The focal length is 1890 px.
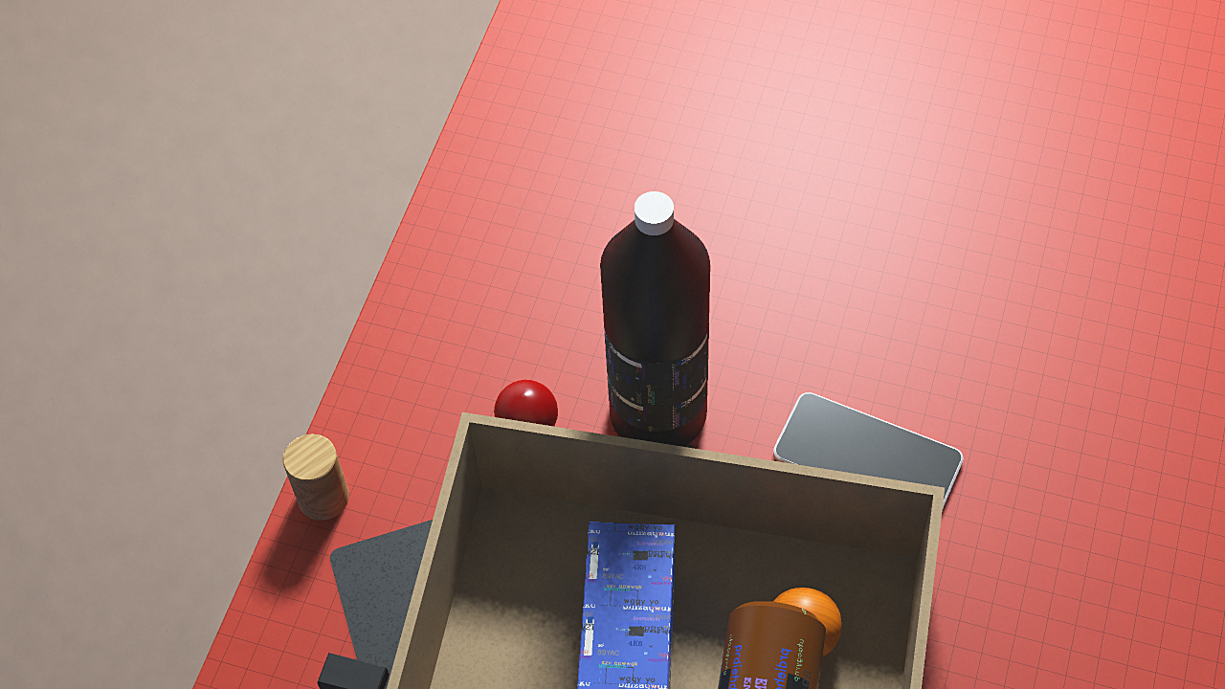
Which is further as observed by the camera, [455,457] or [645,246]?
[455,457]

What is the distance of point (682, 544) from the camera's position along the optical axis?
162.7cm

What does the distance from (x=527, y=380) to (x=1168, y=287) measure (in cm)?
60.4

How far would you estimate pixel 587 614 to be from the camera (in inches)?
58.71

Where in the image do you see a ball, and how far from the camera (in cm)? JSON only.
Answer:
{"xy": [526, 403], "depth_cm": 164.4}

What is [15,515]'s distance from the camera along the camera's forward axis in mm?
2701

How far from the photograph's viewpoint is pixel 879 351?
5.663ft

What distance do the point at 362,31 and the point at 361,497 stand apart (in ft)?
5.417

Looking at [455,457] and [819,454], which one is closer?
[455,457]

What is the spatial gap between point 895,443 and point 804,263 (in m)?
0.211

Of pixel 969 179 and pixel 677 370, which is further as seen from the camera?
pixel 969 179

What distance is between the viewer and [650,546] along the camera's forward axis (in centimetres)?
152.1

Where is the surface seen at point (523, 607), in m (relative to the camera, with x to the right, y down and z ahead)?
(-0.076, 0.223, 1.600)

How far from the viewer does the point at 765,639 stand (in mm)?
1449

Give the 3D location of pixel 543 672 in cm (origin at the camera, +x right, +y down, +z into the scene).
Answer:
(-5.8, 27.3, 156.9)

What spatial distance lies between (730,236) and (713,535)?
31.8cm

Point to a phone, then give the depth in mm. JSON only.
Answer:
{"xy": [863, 445], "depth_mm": 1666}

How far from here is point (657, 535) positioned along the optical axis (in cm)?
152.6

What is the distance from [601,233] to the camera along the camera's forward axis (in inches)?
71.10
